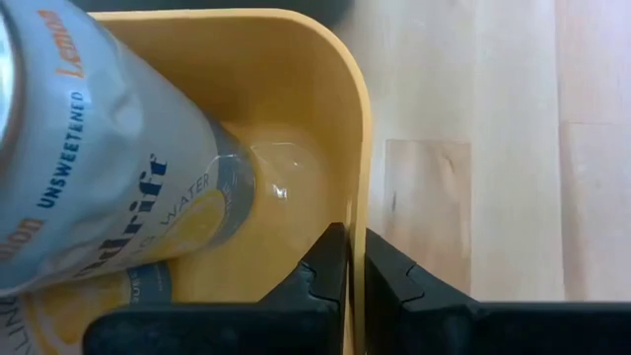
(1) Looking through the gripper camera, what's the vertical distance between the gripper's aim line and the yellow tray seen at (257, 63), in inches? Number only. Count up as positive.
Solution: +2
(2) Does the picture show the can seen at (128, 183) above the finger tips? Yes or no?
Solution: Yes
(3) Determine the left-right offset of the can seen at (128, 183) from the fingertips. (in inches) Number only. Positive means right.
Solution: -2
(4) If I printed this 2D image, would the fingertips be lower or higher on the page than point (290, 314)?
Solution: Higher
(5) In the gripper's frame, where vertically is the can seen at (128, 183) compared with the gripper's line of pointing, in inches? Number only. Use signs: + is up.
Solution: +1
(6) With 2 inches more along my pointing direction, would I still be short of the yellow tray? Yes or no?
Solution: No
